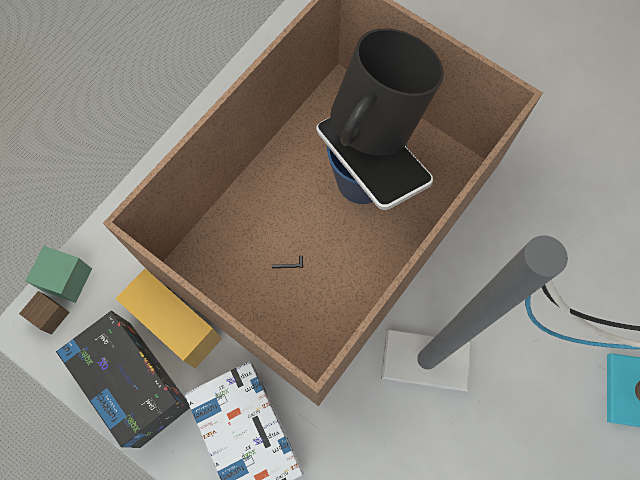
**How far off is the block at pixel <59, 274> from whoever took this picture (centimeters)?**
approx. 71.2 cm

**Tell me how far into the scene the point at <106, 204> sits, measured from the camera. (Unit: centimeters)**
approx. 78.8 cm

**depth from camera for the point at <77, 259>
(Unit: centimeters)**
approx. 71.8 cm

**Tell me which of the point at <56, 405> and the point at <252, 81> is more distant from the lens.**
the point at <56, 405>

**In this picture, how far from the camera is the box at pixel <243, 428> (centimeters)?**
approx. 64.0 cm

